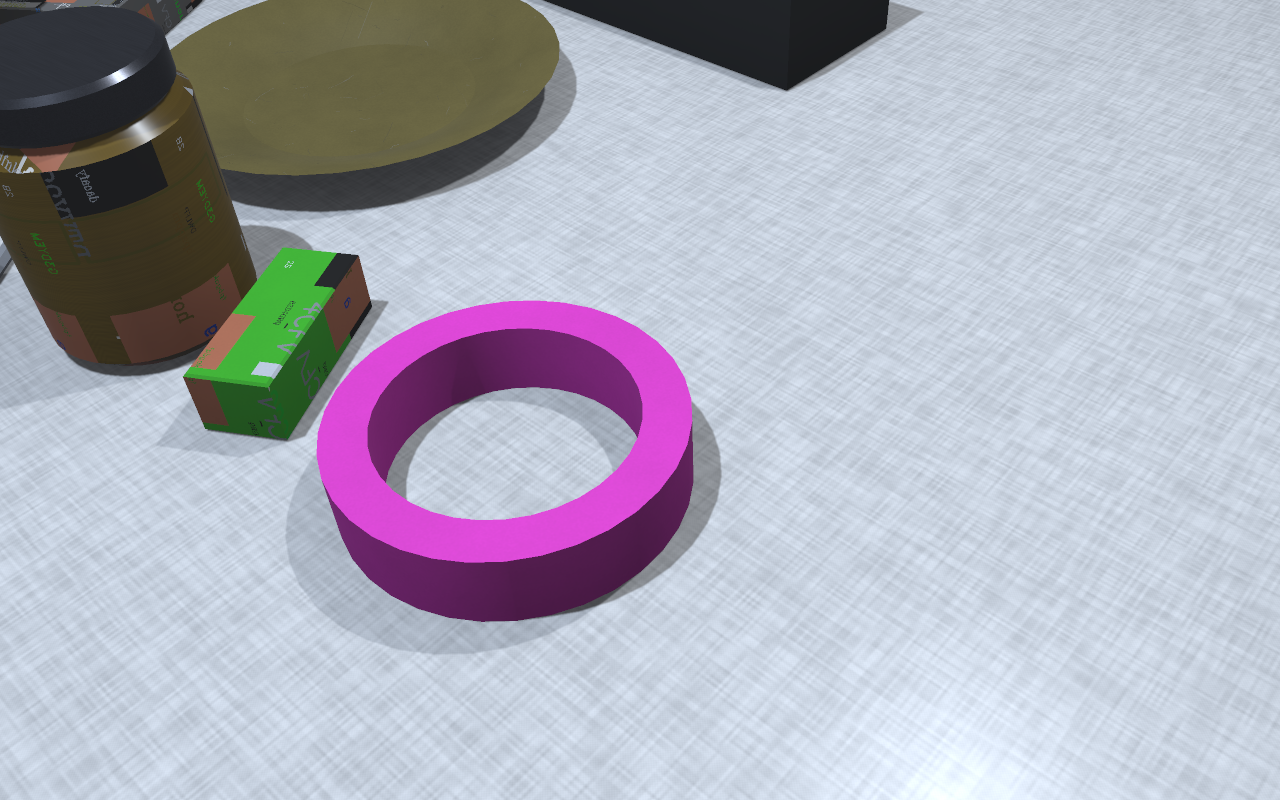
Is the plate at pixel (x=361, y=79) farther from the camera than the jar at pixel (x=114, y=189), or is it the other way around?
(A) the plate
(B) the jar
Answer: A
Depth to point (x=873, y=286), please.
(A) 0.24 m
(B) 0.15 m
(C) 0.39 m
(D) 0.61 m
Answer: C
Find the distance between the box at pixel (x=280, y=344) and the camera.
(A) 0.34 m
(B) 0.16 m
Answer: A
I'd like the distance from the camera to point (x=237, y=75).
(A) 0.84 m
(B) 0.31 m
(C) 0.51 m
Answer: C
